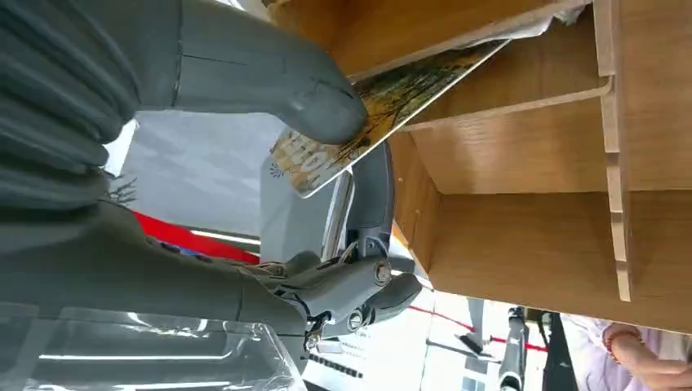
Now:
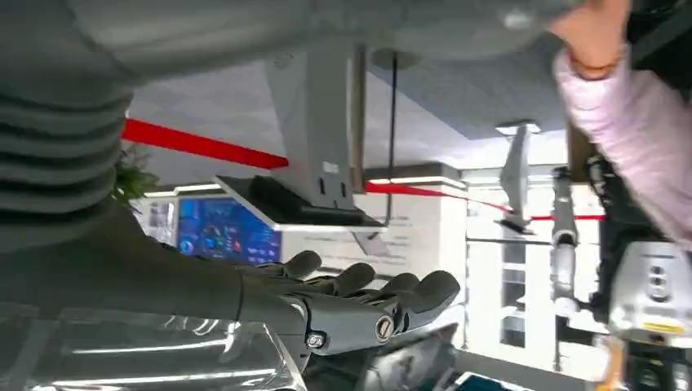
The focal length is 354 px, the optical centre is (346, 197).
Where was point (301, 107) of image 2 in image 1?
[284, 217]
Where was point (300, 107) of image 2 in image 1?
[283, 217]
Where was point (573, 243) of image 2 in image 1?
[517, 387]
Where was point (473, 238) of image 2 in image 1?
[435, 342]
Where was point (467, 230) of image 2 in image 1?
[429, 336]
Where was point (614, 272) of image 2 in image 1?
out of view
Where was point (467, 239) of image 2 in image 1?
[429, 342]
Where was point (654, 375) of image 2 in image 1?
out of view
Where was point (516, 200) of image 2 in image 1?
[477, 318]
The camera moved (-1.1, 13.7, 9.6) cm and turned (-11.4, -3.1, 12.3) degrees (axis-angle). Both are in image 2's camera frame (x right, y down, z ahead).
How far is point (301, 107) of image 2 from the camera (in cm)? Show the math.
Same point in image 1: (284, 217)
Lens distortion: small
With the camera's turn undone = (284, 217) rotated by (11.4, 3.1, -12.3) degrees = (301, 158)
Shift in y = 158 - 107 = 51 px
Pixels from centre = 158 - 197 = -39 px
Depth = (focal length × move down - pixels from centre × move ahead) / shift = (354 × 13.7 - (-39) × 9.6) / 51 = (4849.8 - (-374.4)) / 51 = 5224.2 / 51 = 102.4 cm
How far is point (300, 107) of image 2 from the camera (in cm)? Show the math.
Same point in image 1: (283, 217)
Lens distortion: small
With the camera's turn undone = (283, 217) rotated by (11.4, 3.1, -12.3) degrees = (300, 158)
Shift in y = 158 - 107 = 51 px
Pixels from centre = 158 - 197 = -39 px
Depth = (focal length × move down - pixels from centre × move ahead) / shift = (354 × 13.7 - (-39) × 9.6) / 51 = (4849.8 - (-374.4)) / 51 = 5224.2 / 51 = 102.4 cm
